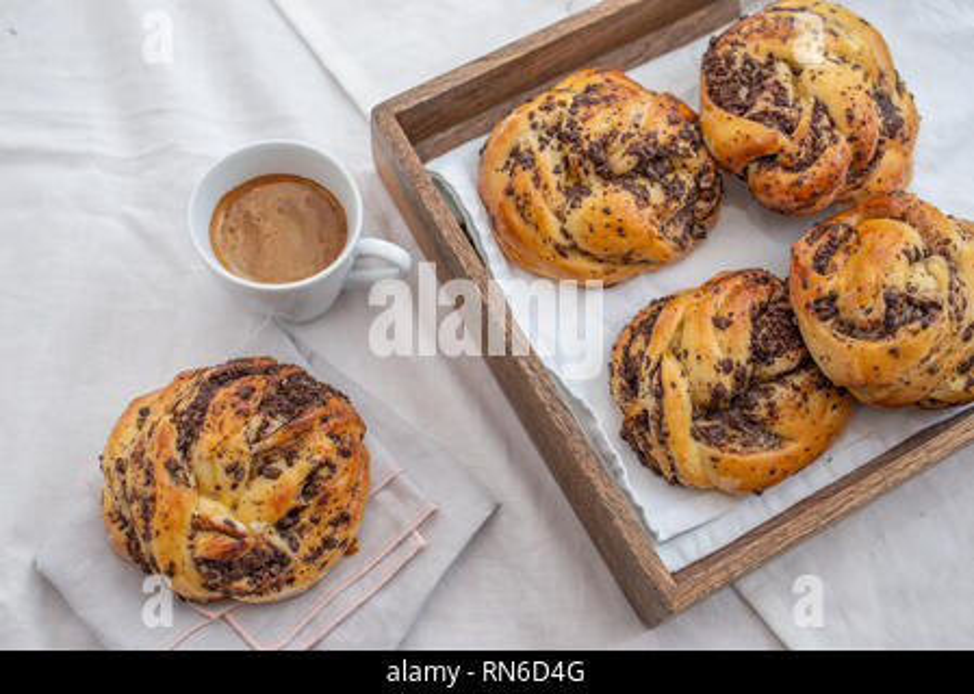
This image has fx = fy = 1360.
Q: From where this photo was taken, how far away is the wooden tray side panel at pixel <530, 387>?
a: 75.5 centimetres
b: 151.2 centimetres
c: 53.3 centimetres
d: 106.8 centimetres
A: c
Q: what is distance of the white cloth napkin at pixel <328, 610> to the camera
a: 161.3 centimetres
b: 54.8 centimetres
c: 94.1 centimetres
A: b
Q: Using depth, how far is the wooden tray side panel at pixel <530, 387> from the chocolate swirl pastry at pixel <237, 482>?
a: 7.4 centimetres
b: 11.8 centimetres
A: b
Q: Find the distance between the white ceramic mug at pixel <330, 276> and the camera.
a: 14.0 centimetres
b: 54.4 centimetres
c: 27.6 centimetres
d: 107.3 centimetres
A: b
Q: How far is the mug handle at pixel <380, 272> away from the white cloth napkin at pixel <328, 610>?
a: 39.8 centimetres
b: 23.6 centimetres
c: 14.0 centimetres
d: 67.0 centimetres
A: c
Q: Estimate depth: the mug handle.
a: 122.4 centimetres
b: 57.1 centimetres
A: b
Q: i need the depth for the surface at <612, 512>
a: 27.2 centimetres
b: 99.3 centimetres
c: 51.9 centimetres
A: c
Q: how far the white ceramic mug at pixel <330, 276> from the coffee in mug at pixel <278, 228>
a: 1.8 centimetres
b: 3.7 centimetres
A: b
